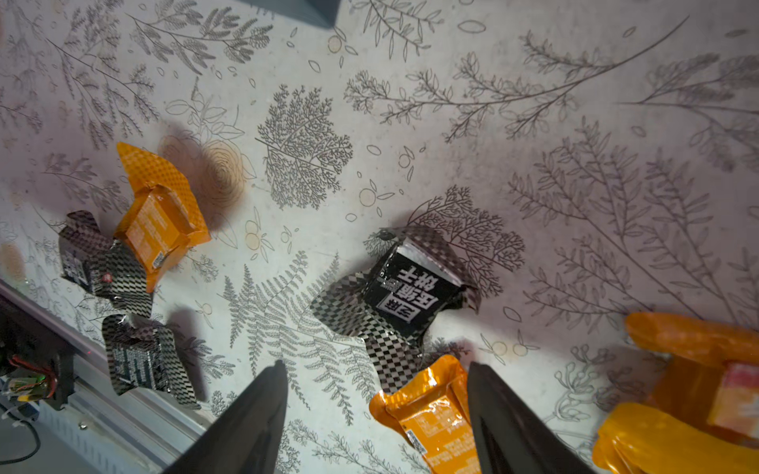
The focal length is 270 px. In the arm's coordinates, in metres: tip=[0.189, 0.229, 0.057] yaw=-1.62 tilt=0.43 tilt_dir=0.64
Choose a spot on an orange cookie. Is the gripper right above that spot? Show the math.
Orange cookie: at (431, 414)
Where the gripper would land: (396, 335)
Gap right in the image: about 0.018 m
Gap up in the image: about -0.034 m
Image right, in the arm's axes = (cos(yaw), sin(yaw)) = (cos(-1.62), sin(-1.62)) = (-0.049, -0.999)
Image up, in the arm's axes = (-sin(yaw), cos(yaw)) = (0.999, -0.049)
Move = gap right * image right + gap up * image up = 0.018 * (-0.049, -0.999) + (-0.034) * (0.999, -0.049) = (-0.035, -0.016) m
Target = tip + move = (0.189, 0.229) + (-0.035, -0.016) = (0.154, 0.213) m
Length of the move = sqrt((-0.035)^2 + (-0.016)^2) = 0.038 m
Lined up (within 0.02 m)? 0.038 >= 0.02, so no
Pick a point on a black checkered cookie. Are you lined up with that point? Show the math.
Black checkered cookie: at (410, 295)
Where the gripper would land: (396, 335)
Gap right in the image: about 0.007 m
Gap up in the image: about 0.022 m
Image right, in the arm's axes = (cos(yaw), sin(yaw)) = (cos(-1.62), sin(-1.62)) = (-0.049, -0.999)
Image up, in the arm's axes = (-sin(yaw), cos(yaw)) = (0.999, -0.049)
Move = gap right * image right + gap up * image up = 0.007 * (-0.049, -0.999) + 0.022 * (0.999, -0.049) = (0.022, -0.008) m
Target = tip + move = (0.189, 0.229) + (0.022, -0.008) = (0.211, 0.221) m
Length of the move = sqrt(0.022^2 + (-0.008)^2) = 0.023 m
Lined up (within 0.02 m)? 0.023 >= 0.02, so no
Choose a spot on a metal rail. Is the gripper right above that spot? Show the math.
Metal rail: at (99, 410)
Where the gripper would land: (396, 335)
Gap right in the image: about -0.295 m
Gap up in the image: about -0.134 m
Image right, in the arm's axes = (cos(yaw), sin(yaw)) = (cos(-1.62), sin(-1.62)) = (-0.049, -0.999)
Image up, in the arm's axes = (-sin(yaw), cos(yaw)) = (0.999, -0.049)
Move = gap right * image right + gap up * image up = -0.295 * (-0.049, -0.999) + (-0.134) * (0.999, -0.049) = (-0.119, 0.301) m
Target = tip + move = (0.189, 0.229) + (-0.119, 0.301) = (0.070, 0.530) m
Length of the move = sqrt((-0.119)^2 + 0.301^2) = 0.324 m
Lined up (within 0.02 m)? 0.324 >= 0.02, so no
